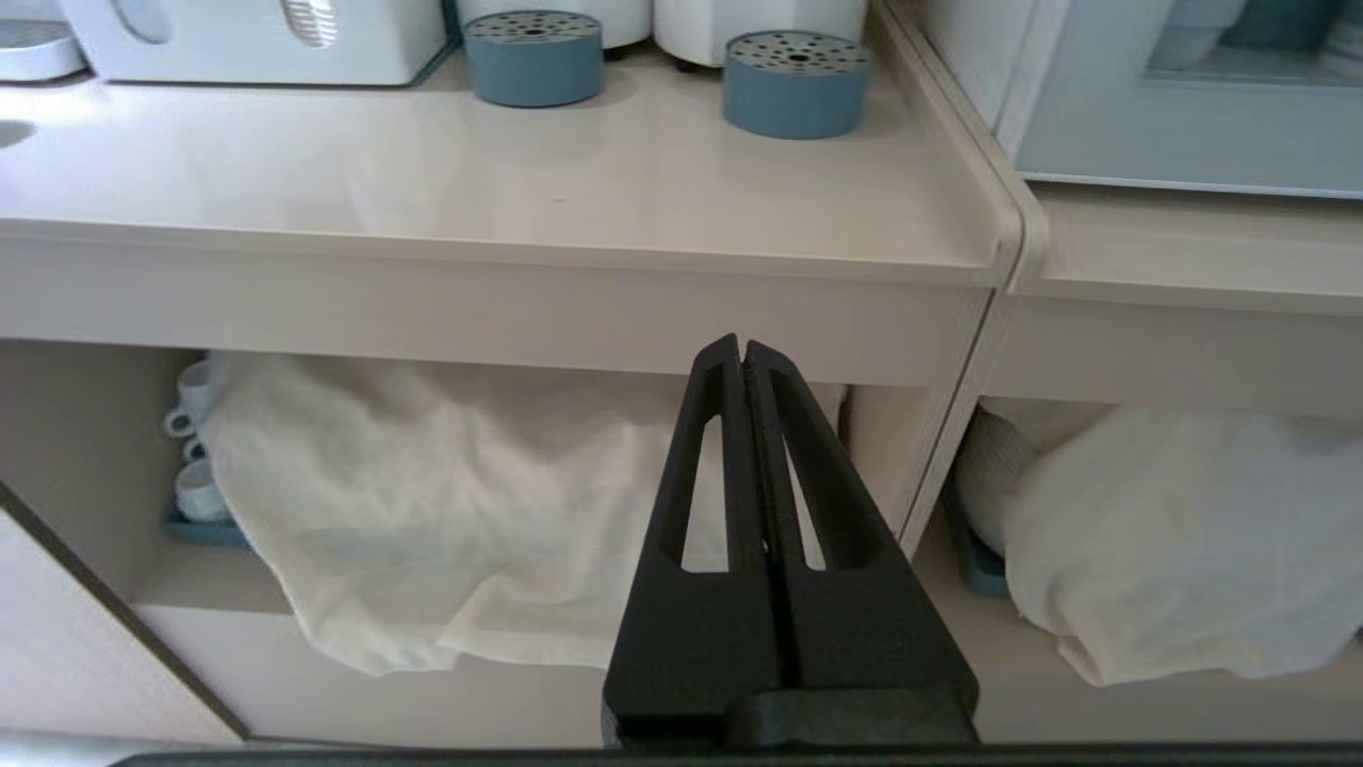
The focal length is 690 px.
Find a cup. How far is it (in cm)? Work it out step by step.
Pixel: (200, 502)
Opposite edges: (184, 466), (209, 522)
Size in pixels = sqrt((209 - 184)^2 + (522 - 466)^2) = 61 px
True size: about 7.2 cm
Distance = focal length * true size / size in pixels = 690 * 7.2 / 61 = 81.4 cm
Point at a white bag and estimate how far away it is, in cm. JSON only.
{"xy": [442, 486], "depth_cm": 73.7}
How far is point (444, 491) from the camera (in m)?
0.74
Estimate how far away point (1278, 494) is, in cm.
65.9
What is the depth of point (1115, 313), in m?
0.43
